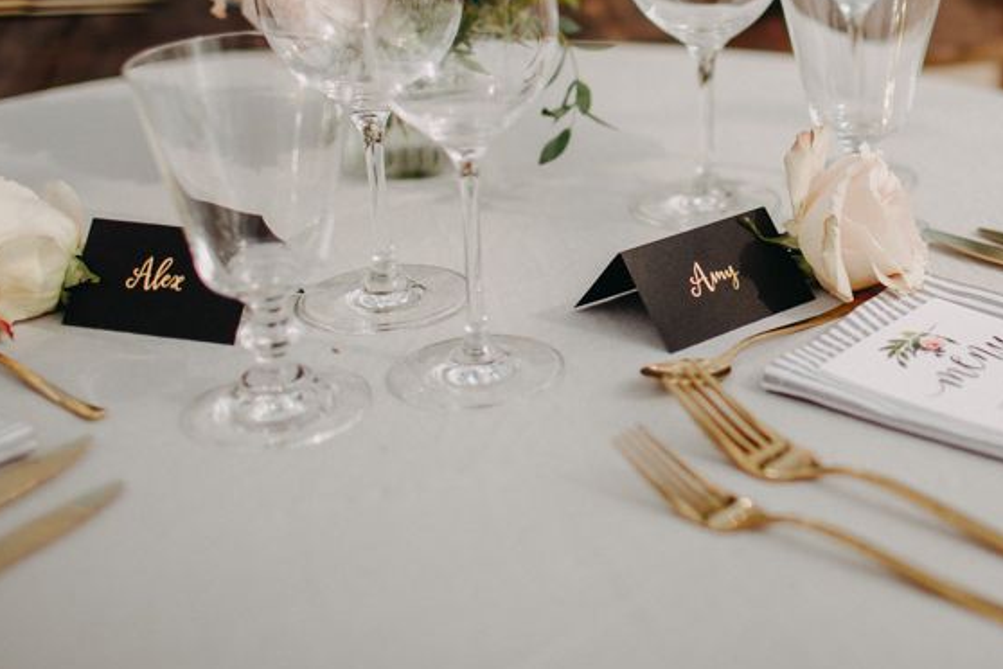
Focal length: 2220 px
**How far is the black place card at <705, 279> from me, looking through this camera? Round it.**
90 centimetres

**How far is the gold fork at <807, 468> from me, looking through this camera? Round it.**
78 centimetres

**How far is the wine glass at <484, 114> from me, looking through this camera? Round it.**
85 centimetres

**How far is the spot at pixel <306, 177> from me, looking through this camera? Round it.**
82 centimetres

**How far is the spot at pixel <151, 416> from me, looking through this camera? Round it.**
83 centimetres

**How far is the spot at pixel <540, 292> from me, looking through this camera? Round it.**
94 centimetres

